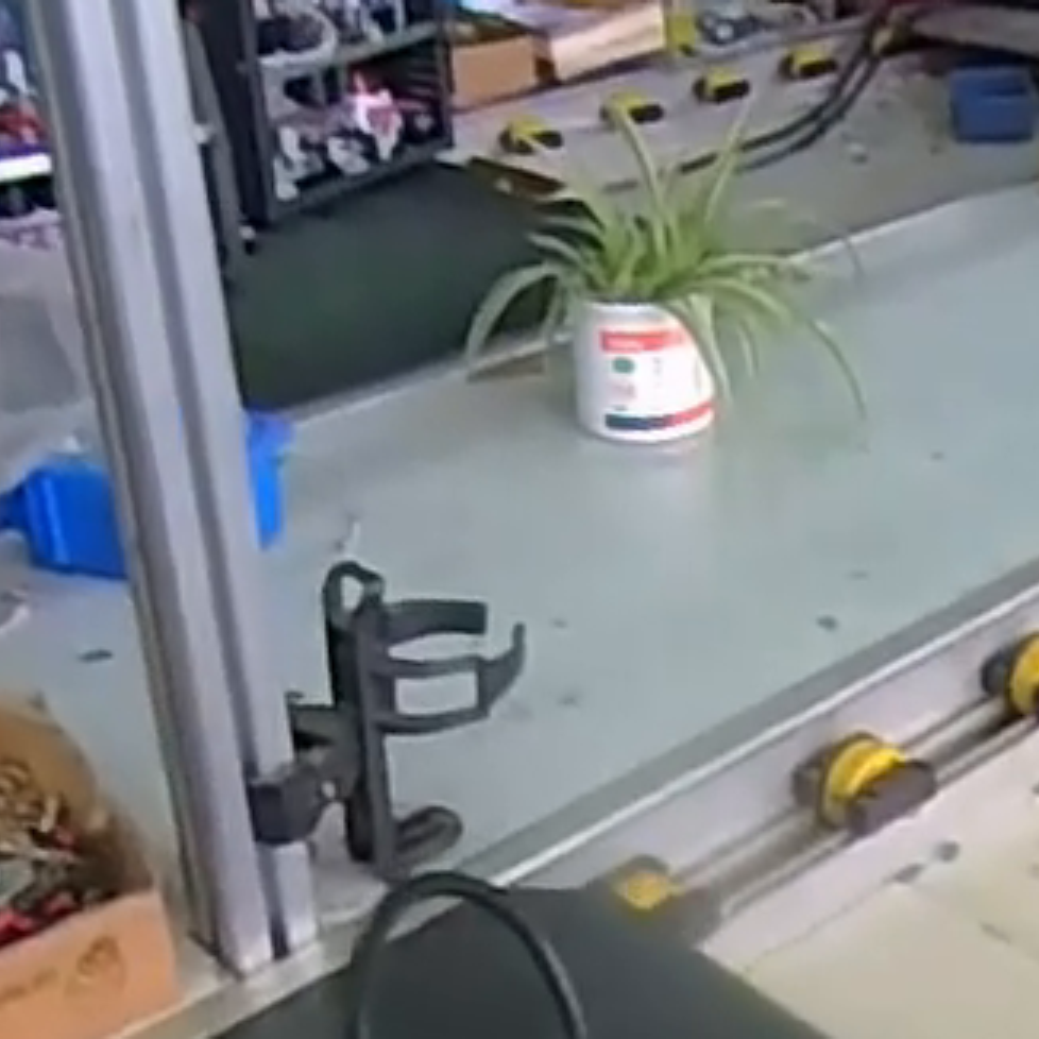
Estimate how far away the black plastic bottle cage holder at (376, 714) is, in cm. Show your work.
Edge pixels: (474, 600), (379, 878)
Physical size ≈ 12.4 cm
Size in pixels = √((474 - 379)² + (878 - 600)²) = 294 px
Focal length ≈ 1940 px
Depth = focal length × physical size / size in pixels = 1940 × 12.4 / 294 = 81.8 cm
